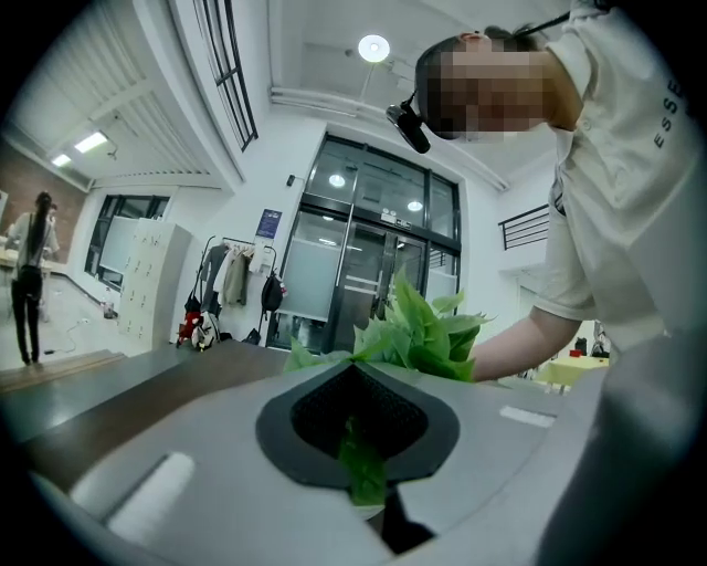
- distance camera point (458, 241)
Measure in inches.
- 130in from the camera.
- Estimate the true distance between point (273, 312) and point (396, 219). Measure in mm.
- About 2669mm apart.
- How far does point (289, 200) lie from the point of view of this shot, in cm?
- Maybe 235cm.
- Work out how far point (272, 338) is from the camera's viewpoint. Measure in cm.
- 248cm, roughly.
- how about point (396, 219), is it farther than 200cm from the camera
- Yes.
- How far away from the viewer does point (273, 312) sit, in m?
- The depth is 2.45m.
